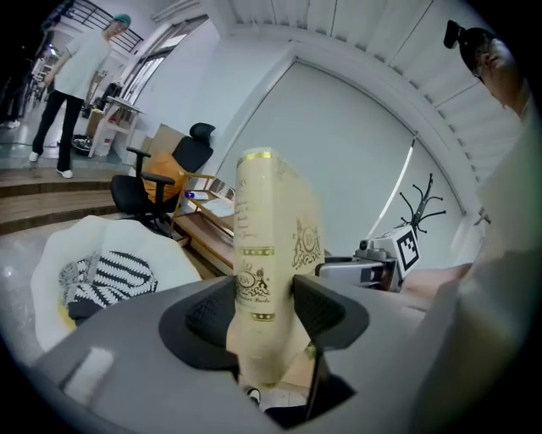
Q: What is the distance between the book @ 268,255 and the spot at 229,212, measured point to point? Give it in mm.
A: 856
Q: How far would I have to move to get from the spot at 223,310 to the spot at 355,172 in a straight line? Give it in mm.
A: 1454
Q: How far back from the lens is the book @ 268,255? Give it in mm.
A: 88
